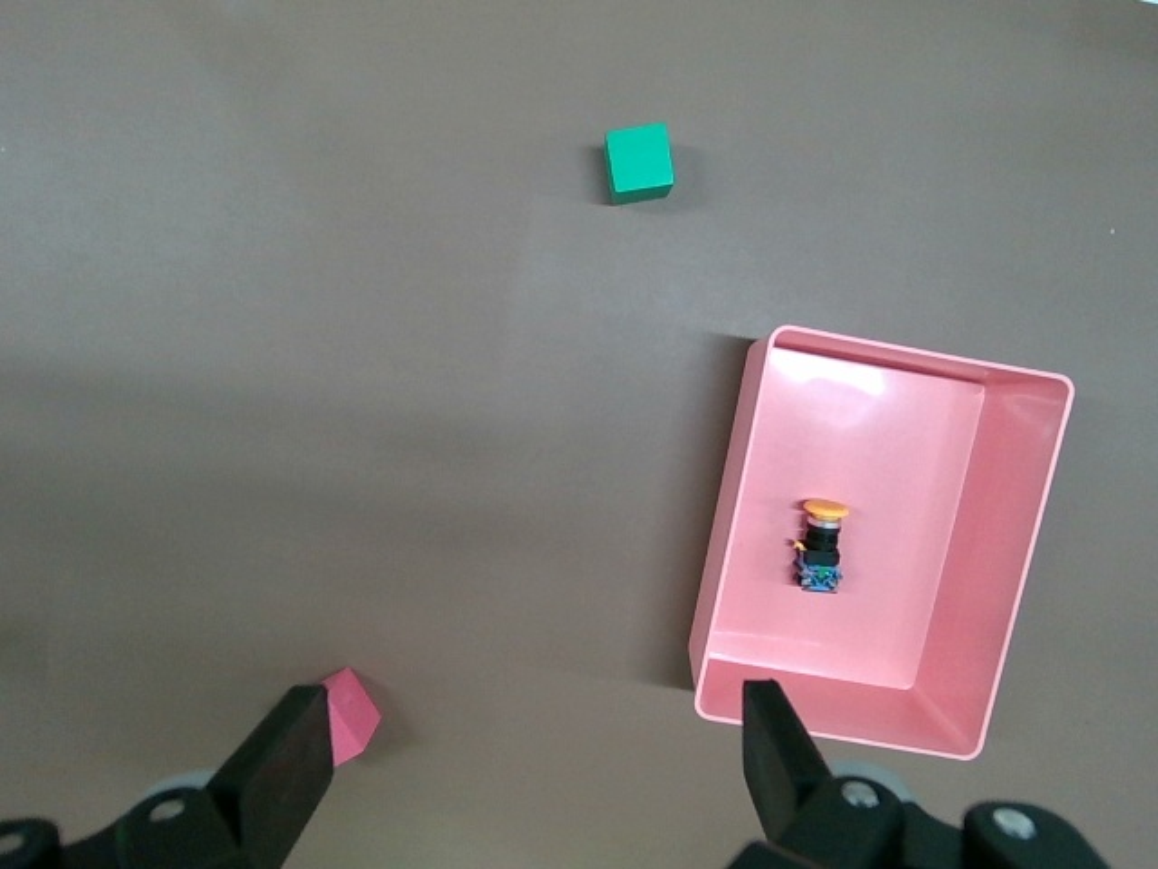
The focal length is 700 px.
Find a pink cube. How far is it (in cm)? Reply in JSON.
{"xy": [355, 716], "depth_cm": 62.7}
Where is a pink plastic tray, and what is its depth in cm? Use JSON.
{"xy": [938, 444], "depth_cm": 63.9}
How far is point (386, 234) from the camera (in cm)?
61.6
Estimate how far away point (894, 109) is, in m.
0.60
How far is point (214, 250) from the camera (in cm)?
61.7
